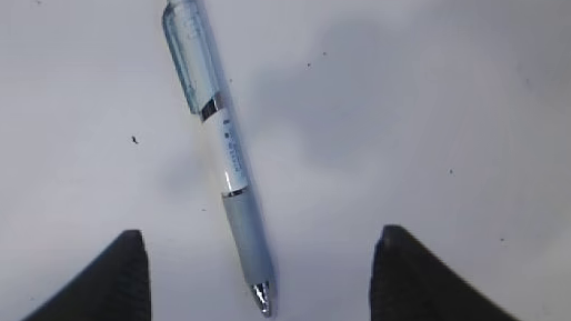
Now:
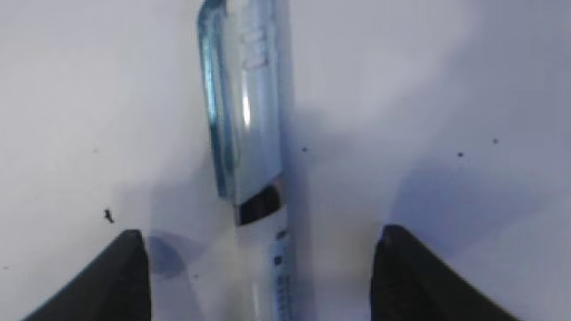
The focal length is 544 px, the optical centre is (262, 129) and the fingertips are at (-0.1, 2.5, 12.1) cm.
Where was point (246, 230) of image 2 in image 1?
[206, 123]
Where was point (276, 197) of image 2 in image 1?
[218, 102]
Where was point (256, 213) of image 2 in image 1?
[209, 112]
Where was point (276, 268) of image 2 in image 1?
[226, 139]
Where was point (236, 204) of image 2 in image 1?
[199, 112]
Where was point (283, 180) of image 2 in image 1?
[221, 95]
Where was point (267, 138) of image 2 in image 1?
[208, 74]
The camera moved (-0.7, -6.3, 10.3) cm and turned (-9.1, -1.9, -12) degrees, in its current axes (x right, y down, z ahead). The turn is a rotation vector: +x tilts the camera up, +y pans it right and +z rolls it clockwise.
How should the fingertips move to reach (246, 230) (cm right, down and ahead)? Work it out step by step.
In image 1: (206, 123)
Lens distortion: small
With the camera's turn undone = (206, 123) rotated by (9.1, 1.9, 12) degrees = (235, 27)
Shift in y = 27 - 230 = -203 px
Pixels from centre = 27 - 129 = -102 px
Depth = (focal length × move down - pixels from centre × move ahead) / shift = (544 × (-6.3) - (-102) × 10.3) / (-203) = (-3427.2 - (-1050.6)) / (-203) = -2376.6 / (-203) = 11.7 cm
Right of the camera = (x - centre x) × depth / focal length = (246 - 262) × 11.7 / 544 = -0.3 cm
Down from the camera = (y - centre y) × depth / focal length = (230 - 129) × 11.7 / 544 = 2.2 cm
From the fingertips = (right, down, depth) - fingertips = (-0.3, 2.2, 11.7) - (-0.1, 2.5, 12.1) = (-0.2, -0.3, -0.4) cm
Would the fingertips close on that exact spot? yes
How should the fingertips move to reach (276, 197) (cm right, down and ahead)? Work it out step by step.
In image 1: (218, 102)
Lens distortion: small
With the camera's turn undone = (218, 102) rotated by (9.1, 1.9, 12) degrees = (251, 8)
Shift in y = 8 - 197 = -189 px
Pixels from centre = 8 - 129 = -121 px
Depth = (focal length × move down - pixels from centre × move ahead) / shift = (544 × (-6.3) - (-121) × 10.3) / (-189) = (-3427.2 - (-1246.3)) / (-189) = -2180.9 / (-189) = 11.5 cm
Right of the camera = (x - centre x) × depth / focal length = (276 - 262) × 11.5 / 544 = 0.3 cm
Down from the camera = (y - centre y) × depth / focal length = (197 - 129) × 11.5 / 544 = 1.4 cm
From the fingertips = (right, down, depth) - fingertips = (0.3, 1.4, 11.5) - (-0.1, 2.5, 12.1) = (0.4, -1.1, -0.6) cm
Would the fingertips close on that exact spot? maybe
